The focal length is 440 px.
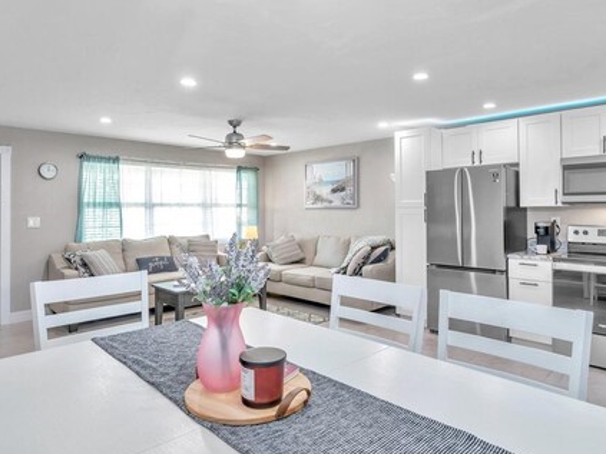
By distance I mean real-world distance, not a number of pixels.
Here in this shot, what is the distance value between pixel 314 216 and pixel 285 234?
2.31 ft

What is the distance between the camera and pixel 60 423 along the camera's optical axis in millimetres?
1118

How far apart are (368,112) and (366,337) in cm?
278

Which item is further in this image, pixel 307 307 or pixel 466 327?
pixel 307 307

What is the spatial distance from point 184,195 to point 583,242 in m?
5.21

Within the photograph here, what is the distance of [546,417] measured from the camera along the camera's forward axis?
1090 mm

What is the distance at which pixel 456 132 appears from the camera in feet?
15.0

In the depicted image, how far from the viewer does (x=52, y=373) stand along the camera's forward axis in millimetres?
1441

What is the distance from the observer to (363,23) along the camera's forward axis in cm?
219

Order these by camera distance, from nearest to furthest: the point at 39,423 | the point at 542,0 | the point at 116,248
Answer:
the point at 39,423
the point at 542,0
the point at 116,248

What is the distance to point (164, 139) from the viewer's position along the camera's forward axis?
589 cm

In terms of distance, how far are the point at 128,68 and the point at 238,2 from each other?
4.18 feet

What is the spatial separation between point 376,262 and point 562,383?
7.81 ft

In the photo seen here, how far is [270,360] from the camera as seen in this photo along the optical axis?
1.15 metres

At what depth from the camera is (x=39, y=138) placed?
5.25m

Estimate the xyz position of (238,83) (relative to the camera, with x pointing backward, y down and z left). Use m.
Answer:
(-3.26, -1.09, 0.48)

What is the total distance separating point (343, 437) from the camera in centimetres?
103

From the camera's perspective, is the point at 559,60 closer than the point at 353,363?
No

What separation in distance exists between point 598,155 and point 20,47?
4.33m

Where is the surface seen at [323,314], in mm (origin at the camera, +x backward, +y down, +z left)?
(-5367, 1050, -253)

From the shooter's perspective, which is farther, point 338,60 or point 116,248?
point 116,248

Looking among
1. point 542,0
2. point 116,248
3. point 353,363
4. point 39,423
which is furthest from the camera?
point 116,248

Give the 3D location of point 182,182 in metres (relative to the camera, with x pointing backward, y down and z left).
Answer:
(-6.65, -0.69, 1.82)
